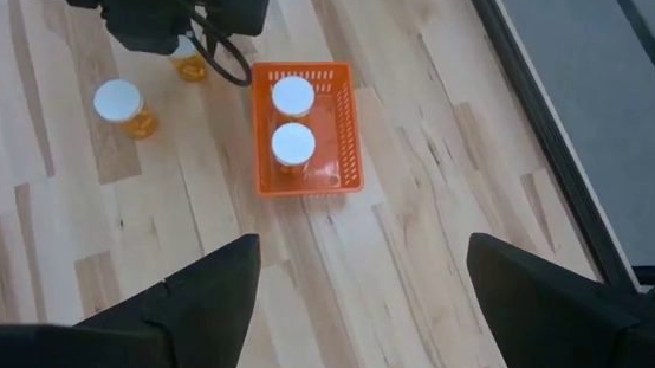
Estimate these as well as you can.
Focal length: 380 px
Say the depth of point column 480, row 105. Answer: 0.509 metres
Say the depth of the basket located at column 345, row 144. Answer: 0.448 metres
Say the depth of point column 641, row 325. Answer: 0.057 metres
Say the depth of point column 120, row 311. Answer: 0.063 metres
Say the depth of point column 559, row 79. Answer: 1.568 metres
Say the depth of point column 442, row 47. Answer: 0.524 metres
